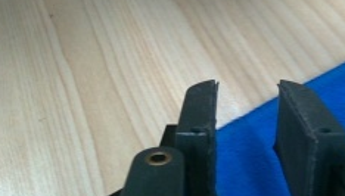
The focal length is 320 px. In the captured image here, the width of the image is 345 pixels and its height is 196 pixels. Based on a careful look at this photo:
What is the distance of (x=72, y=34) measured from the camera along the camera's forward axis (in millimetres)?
185

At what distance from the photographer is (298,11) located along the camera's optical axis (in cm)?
16.8

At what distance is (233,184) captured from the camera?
0.13m

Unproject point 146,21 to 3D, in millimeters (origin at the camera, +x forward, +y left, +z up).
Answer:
(181, 14, 43)

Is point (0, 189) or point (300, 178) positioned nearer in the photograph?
point (300, 178)

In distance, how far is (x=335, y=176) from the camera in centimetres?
7.0

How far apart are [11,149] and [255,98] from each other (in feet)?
0.38

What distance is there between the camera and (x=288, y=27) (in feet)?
0.54

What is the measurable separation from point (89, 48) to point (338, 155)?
5.61 inches

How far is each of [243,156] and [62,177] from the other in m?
0.08

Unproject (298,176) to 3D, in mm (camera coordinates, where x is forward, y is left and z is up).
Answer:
(78, -32, -20)

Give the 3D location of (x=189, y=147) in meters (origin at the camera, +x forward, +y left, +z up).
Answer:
(0.075, -0.004, -0.012)

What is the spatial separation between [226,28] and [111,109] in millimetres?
73

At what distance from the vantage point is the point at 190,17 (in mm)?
178

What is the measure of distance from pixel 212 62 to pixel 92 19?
7.5 centimetres

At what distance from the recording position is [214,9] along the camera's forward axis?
177mm

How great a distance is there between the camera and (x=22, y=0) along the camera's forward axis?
0.20 m

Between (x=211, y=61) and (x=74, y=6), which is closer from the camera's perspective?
(x=211, y=61)

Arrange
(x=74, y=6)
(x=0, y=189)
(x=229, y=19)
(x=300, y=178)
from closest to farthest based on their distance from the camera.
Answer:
1. (x=300, y=178)
2. (x=0, y=189)
3. (x=229, y=19)
4. (x=74, y=6)

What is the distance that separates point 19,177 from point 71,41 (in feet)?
0.24

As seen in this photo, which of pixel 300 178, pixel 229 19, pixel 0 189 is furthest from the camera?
pixel 229 19

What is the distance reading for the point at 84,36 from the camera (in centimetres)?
18.3

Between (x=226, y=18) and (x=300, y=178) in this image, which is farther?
(x=226, y=18)
